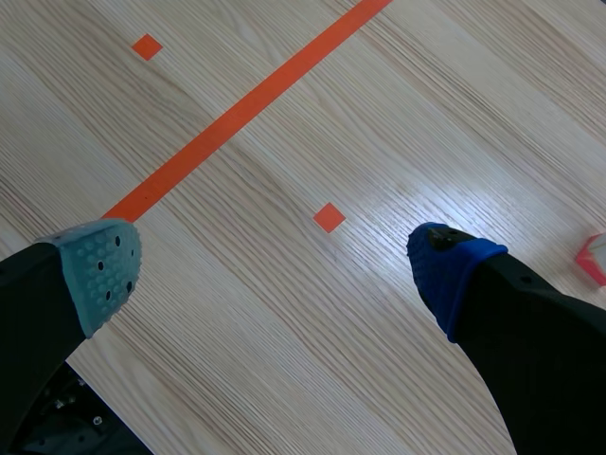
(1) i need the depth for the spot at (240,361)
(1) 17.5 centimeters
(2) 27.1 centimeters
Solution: (2)
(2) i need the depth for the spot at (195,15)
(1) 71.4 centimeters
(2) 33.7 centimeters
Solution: (2)
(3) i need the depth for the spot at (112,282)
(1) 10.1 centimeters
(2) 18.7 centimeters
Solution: (1)
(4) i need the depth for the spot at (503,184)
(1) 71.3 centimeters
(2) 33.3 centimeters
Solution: (2)
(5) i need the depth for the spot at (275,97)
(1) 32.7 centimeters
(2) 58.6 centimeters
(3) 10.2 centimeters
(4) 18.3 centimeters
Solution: (1)
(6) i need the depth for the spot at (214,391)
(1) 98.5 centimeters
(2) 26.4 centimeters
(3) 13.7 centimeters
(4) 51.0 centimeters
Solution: (2)
